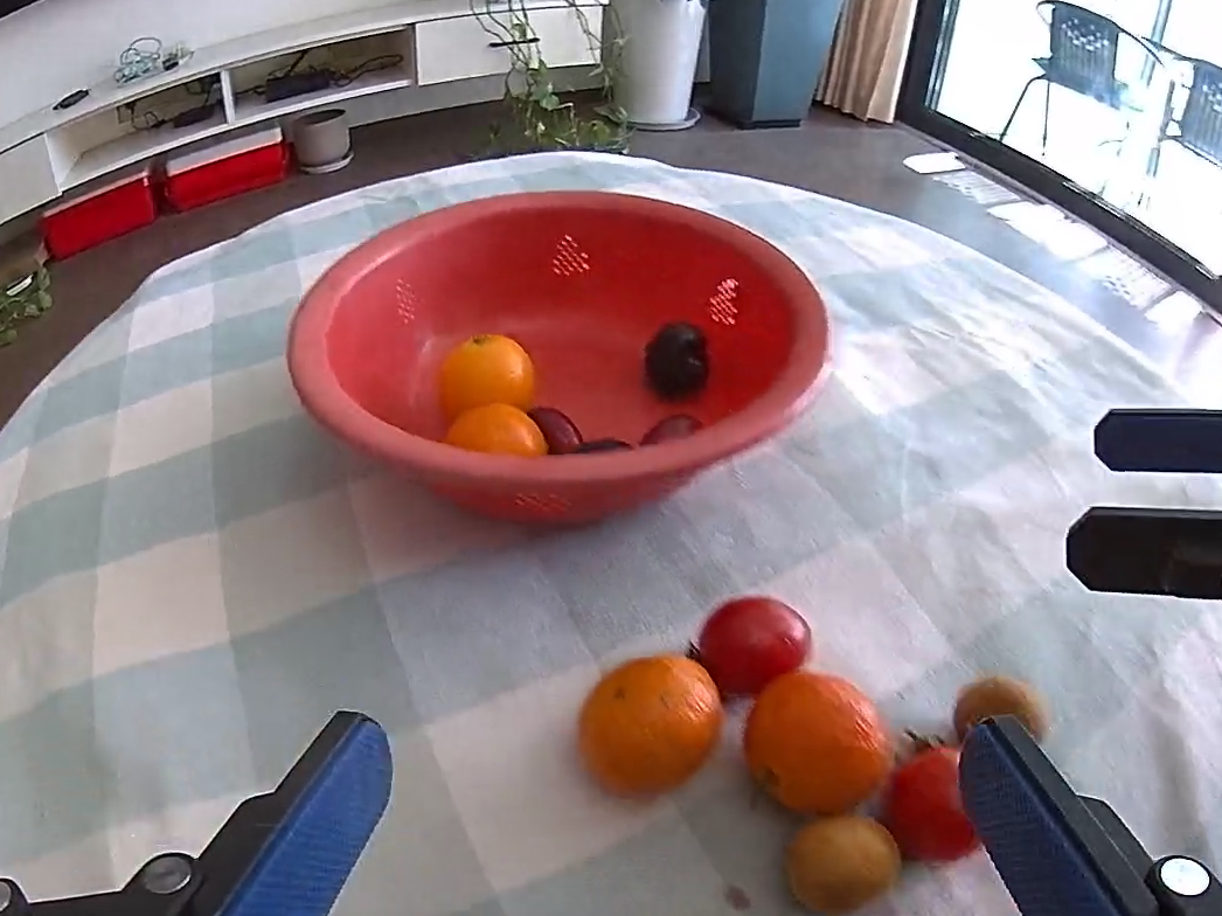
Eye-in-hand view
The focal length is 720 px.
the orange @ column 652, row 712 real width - 4 centimeters
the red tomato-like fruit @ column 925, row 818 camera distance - 16 centimeters
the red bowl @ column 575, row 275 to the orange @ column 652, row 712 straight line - 23 centimeters
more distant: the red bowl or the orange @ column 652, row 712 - the red bowl
